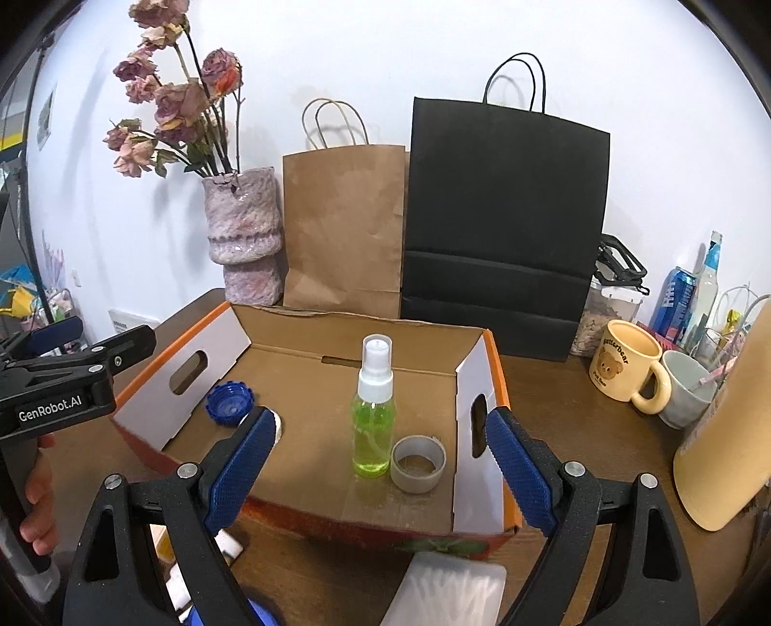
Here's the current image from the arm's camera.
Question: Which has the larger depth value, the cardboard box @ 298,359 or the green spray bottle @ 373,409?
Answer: the cardboard box

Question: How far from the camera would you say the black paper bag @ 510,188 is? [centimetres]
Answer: about 29.4 centimetres

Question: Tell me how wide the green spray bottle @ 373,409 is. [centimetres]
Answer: about 3.0 centimetres

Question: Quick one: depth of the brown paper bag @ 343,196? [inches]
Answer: about 15.5 inches

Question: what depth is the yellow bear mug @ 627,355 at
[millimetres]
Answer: about 267 millimetres

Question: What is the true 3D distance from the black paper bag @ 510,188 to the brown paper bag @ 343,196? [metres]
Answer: about 0.228 metres

